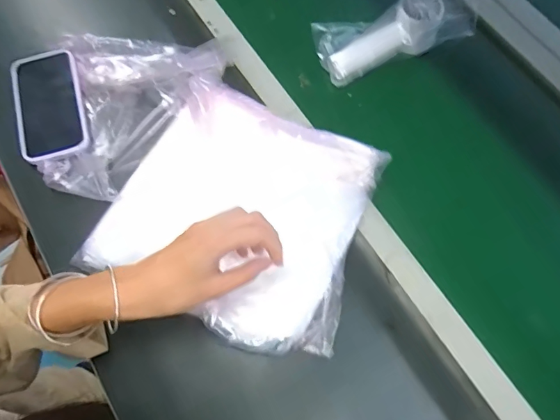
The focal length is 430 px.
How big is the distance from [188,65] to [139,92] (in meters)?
0.075

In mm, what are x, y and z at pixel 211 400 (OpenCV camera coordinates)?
(-80, 220, 501)

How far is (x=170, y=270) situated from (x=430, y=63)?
1.430ft

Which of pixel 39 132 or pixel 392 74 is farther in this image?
pixel 392 74

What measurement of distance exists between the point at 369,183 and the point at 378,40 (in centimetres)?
20.3

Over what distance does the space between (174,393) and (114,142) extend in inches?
11.85

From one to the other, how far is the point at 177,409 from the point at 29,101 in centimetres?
40.9

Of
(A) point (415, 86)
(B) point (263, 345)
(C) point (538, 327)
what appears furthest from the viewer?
(A) point (415, 86)

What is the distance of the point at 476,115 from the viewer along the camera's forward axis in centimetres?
54.8

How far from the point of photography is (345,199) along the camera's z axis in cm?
46.6

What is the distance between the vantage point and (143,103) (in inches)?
20.35

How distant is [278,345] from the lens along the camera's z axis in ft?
1.374

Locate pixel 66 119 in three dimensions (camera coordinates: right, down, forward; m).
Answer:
(-0.251, -0.106, 0.513)

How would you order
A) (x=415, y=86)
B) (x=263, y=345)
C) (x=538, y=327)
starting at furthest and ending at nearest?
(x=415, y=86), (x=538, y=327), (x=263, y=345)

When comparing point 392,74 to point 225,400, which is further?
point 392,74

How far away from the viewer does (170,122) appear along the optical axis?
517 millimetres

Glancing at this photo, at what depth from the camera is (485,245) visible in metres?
0.527

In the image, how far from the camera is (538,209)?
50.4 cm

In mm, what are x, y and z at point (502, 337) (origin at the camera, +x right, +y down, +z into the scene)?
(260, 149, 495)

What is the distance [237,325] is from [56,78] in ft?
1.267

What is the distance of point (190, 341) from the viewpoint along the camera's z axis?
50.9cm

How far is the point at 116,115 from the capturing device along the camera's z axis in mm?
522

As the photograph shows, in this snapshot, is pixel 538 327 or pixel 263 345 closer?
pixel 263 345
